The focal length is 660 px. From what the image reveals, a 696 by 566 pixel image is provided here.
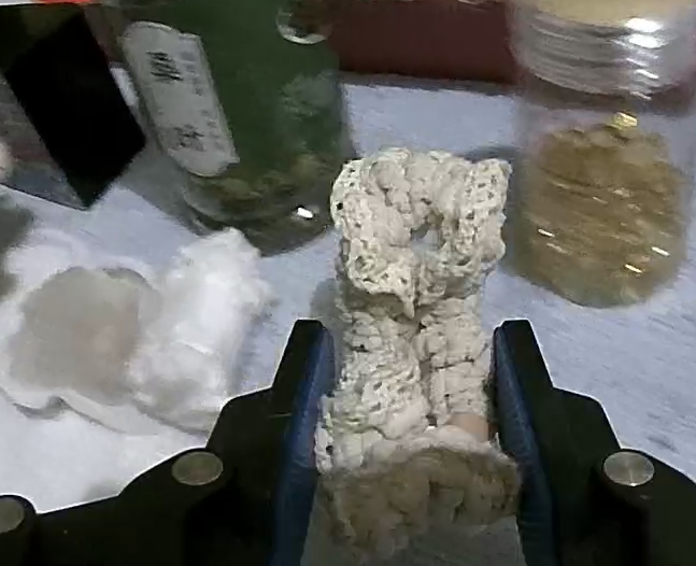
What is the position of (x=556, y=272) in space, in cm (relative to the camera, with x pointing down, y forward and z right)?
(-0.2, 15.7, 5.1)

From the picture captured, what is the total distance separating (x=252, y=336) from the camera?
0.174 metres

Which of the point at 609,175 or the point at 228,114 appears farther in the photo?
the point at 228,114

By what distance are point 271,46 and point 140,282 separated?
0.236ft

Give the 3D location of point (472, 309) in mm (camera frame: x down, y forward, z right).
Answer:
(5, 112, 21)

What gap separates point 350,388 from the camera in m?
0.104

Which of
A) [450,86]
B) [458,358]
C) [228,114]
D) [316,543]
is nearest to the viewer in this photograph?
[458,358]

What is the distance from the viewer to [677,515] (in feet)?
0.219

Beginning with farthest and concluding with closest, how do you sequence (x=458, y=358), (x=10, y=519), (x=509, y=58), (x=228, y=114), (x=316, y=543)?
1. (x=509, y=58)
2. (x=228, y=114)
3. (x=316, y=543)
4. (x=458, y=358)
5. (x=10, y=519)

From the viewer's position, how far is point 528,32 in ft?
0.381

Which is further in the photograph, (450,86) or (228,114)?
(450,86)

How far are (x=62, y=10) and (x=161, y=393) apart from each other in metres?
0.143

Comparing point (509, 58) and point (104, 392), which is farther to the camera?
point (509, 58)

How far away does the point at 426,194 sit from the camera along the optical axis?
0.362 ft

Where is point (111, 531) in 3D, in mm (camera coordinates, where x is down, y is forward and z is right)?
(29, 69, -27)

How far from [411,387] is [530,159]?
6.5 cm

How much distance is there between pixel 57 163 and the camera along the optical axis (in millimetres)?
215

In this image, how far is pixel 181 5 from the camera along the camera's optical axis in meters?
0.136

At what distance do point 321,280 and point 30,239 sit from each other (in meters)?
0.121

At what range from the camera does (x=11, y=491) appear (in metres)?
0.159

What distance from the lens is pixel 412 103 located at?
8.78 inches

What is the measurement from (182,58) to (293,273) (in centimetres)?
6.8
